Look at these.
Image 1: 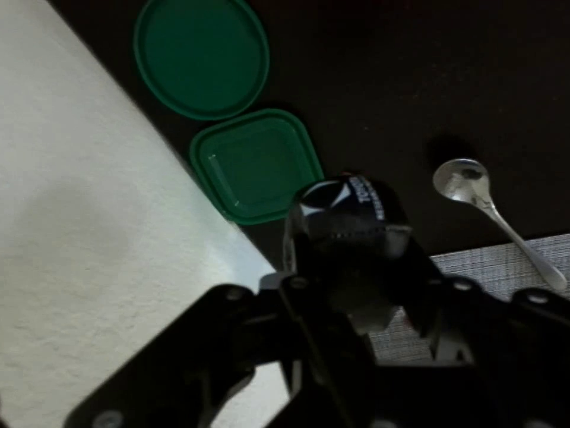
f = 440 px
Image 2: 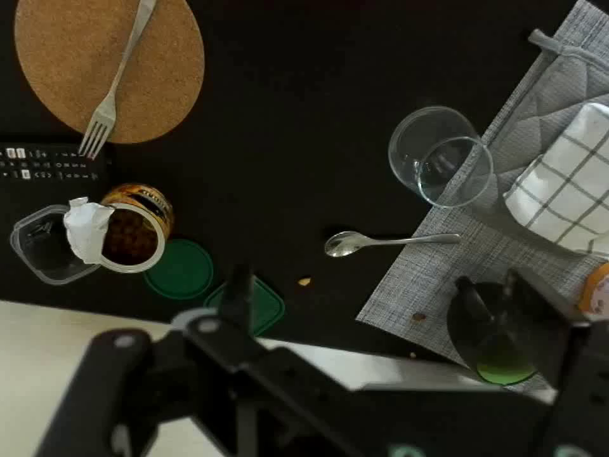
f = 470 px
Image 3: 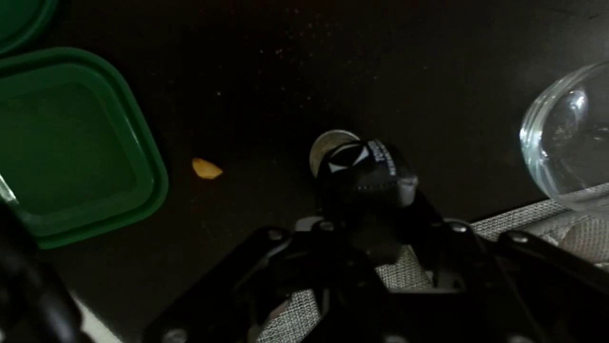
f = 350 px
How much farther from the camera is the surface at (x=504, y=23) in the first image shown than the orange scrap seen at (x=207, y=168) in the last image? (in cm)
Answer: 6.8
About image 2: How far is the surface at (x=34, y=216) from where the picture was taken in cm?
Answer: 50.6
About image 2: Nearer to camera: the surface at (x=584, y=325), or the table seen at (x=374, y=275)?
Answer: surface at (x=584, y=325)
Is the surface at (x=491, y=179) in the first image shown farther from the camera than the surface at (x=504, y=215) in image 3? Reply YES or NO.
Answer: YES
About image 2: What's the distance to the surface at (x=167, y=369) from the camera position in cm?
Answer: 10.9
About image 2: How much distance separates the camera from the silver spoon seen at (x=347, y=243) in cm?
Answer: 56.6
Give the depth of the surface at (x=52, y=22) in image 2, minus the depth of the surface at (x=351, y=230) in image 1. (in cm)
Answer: 29.6
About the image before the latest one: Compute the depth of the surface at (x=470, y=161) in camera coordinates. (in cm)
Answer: 54.0
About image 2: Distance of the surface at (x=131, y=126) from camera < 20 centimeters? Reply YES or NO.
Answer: NO
